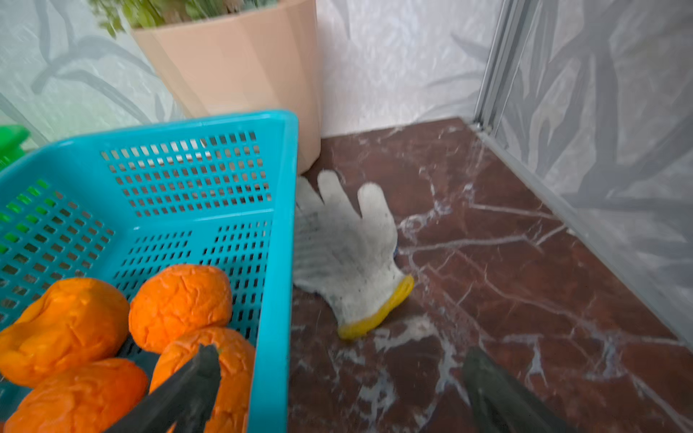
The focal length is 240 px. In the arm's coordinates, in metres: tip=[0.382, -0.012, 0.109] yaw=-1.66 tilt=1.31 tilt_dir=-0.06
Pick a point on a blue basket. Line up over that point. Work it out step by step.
Blue basket: pixel (278, 225)
Spot straight below the gripper: (357, 419)
Gap right in the image ≈ -0.035 m
Gap up in the image ≈ 0.063 m
Image right, in the arm's axes = (cos(yaw), sin(yaw)) = (cos(-1.66), sin(-1.66)) = (-0.089, -0.996)
Image up, in the arm's axes = (-sin(yaw), cos(yaw)) = (0.996, -0.089)
Move = gap right · image right + gap up · image up = -0.035 · (-0.089, -0.996) + 0.063 · (0.996, -0.089) = (0.066, 0.029) m
Goal = tip + move = (0.382, -0.012) + (0.066, 0.029) = (0.448, 0.017) m
Length of the move = √(0.066² + 0.029²) = 0.072 m
Already lined up (within 0.02 m)? 0.072 ≥ 0.02, so no
